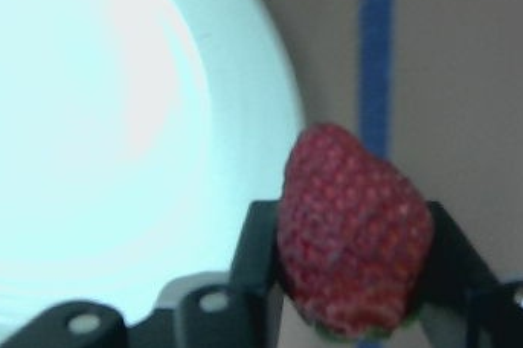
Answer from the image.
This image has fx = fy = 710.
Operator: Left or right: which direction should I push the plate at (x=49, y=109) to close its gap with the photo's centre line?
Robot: right
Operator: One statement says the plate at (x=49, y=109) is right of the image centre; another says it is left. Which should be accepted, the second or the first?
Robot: the second
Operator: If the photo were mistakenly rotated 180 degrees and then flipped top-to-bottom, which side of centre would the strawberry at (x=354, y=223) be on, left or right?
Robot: left
